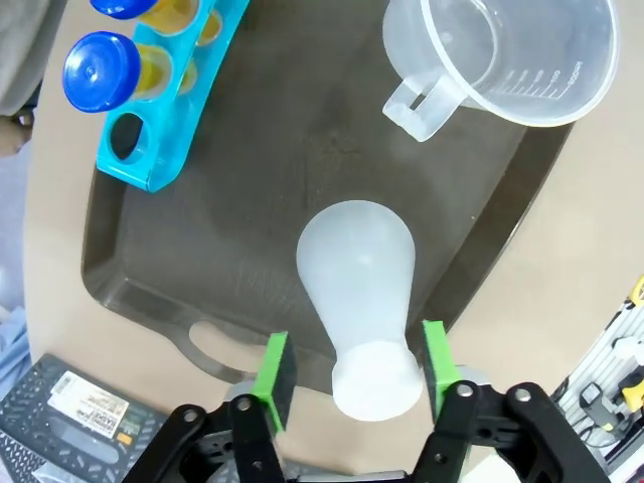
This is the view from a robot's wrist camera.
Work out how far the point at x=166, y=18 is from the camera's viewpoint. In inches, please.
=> about 5.5 inches
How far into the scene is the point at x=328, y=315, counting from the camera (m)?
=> about 0.182 metres
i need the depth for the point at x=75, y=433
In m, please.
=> about 0.270 metres
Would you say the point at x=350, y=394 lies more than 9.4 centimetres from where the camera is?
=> yes
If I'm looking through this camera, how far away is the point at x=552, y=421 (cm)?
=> about 7.6 centimetres
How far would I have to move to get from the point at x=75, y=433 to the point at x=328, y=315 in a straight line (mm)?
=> about 305 millimetres
